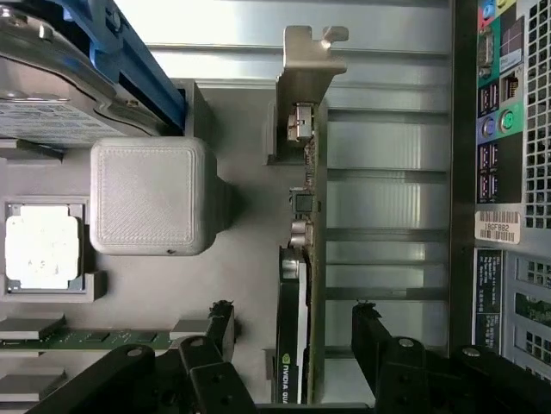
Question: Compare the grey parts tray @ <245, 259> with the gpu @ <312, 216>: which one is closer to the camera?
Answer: the gpu

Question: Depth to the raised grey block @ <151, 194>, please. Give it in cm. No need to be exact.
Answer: 8 centimetres

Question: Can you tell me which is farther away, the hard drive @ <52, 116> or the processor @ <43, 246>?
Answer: the processor

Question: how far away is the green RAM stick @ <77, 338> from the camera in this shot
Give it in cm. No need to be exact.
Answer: 20 centimetres

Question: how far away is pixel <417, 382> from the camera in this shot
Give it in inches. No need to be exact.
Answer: 3 inches

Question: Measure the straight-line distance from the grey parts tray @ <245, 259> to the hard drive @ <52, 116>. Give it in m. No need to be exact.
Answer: 0.13 metres

